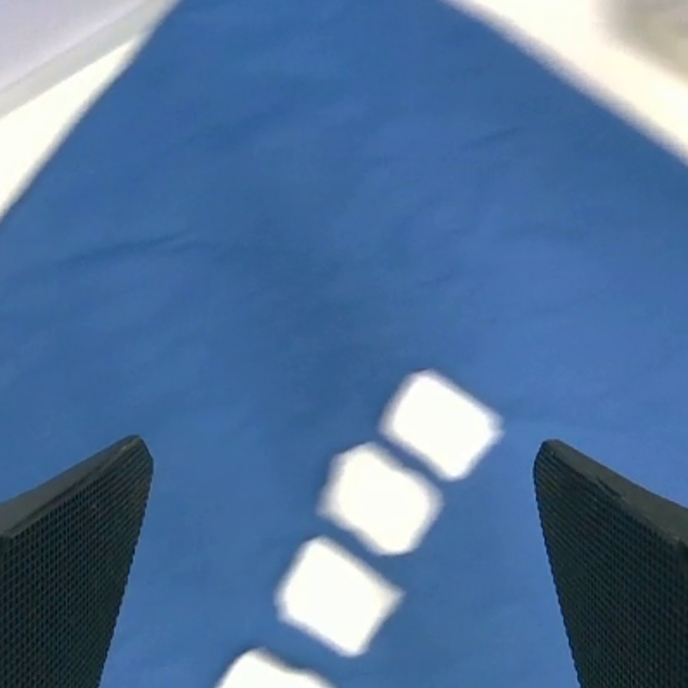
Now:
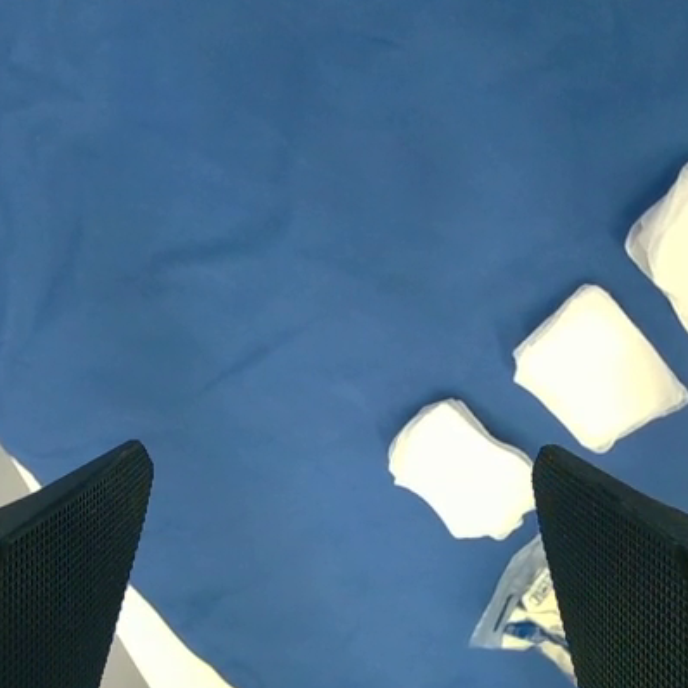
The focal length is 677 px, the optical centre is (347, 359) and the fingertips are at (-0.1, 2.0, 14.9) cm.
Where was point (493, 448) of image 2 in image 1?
[288, 676]
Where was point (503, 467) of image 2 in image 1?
out of view
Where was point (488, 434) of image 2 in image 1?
[284, 666]
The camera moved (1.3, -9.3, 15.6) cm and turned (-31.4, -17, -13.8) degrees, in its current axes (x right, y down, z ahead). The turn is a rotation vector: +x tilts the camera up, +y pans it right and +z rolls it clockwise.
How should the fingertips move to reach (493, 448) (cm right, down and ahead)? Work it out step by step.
Match in image 1: (288, 676)
Lens distortion: small
Corrected for the turn = (288, 676) rotated by (31.4, 17, 13.8) degrees = (465, 289)
Shift in y = 289 - 448 = -159 px
Pixels from centre = 289 - 359 = -70 px
Depth = (focal length * move down - pixels from centre * move ahead) / shift = (677 * (-9.3) - (-70) * 15.6) / (-159) = (-6296.1 - (-1092)) / (-159) = -5204.1 / (-159) = 32.7 cm
Right of the camera = (x - centre x) * depth / focal length = (493 - 347) * 32.7 / 677 = 7.1 cm
Down from the camera = (y - centre y) * depth / focal length = (448 - 359) * 32.7 / 677 = 4.3 cm
From the fingertips = (right, down, depth) - fingertips = (7.1, 4.3, 32.7) - (-0.1, 2.0, 14.9) = (7.2, 2.3, 17.8) cm
Is that point where the fingertips would close? no
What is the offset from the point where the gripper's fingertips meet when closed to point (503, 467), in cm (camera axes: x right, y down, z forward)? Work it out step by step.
Match in image 1: out of view, so can't triangulate
Depth by eye: about 32.8 cm
Right of the camera = (x - centre x) * depth / focal length = (503 - 347) * 32.8 / 677 = 7.6 cm
Down from the camera = (y - centre y) * depth / focal length = (467 - 359) * 32.8 / 677 = 5.2 cm
From the fingertips = (right, down, depth) - fingertips = (7.6, 5.2, 32.8) - (-0.1, 2.0, 14.9) = (7.7, 3.2, 17.9) cm
Is that point where the fingertips would close? no
